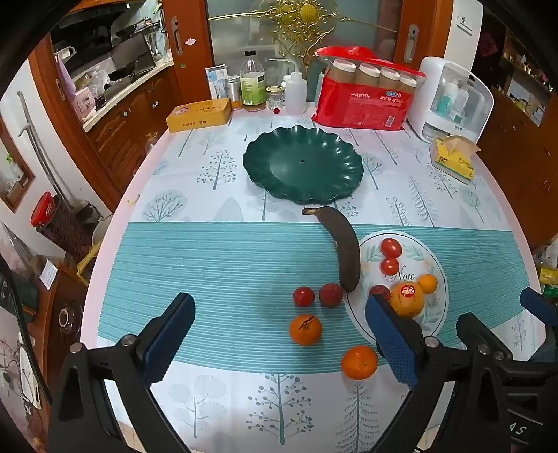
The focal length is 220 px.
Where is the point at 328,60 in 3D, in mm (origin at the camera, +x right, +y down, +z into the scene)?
(116, -401, 356)

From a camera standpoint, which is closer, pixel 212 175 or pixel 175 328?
pixel 175 328

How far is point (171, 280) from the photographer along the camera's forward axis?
0.979 ft

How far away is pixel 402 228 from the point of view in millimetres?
345

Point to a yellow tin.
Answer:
(199, 115)

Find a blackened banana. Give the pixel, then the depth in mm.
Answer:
[344,247], 294 mm

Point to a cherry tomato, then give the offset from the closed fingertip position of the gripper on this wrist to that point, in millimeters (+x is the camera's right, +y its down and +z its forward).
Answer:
[303,296], offset (34, 42, 135)

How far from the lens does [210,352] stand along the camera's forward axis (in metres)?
0.24

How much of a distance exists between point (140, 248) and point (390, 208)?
0.47 metres

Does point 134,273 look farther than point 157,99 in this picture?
No

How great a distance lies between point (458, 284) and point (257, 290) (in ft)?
1.18

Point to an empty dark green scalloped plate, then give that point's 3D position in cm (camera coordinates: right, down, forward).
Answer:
[303, 164], at (5.4, -14.8, 42.2)

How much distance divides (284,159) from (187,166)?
217 millimetres

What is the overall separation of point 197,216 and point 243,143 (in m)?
0.23

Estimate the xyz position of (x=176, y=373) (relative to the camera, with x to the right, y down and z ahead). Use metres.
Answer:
(-0.137, 0.187, 0.225)

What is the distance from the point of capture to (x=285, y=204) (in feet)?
1.22

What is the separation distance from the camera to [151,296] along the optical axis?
282 mm

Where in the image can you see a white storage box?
[453,101]

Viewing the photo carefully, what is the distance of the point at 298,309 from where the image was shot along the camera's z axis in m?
0.28

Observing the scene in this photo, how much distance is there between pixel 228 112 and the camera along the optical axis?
1.806 ft

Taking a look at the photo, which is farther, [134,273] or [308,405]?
[134,273]

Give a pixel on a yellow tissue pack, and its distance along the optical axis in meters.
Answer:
[453, 160], 0.399 meters

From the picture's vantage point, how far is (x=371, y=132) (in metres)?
0.52
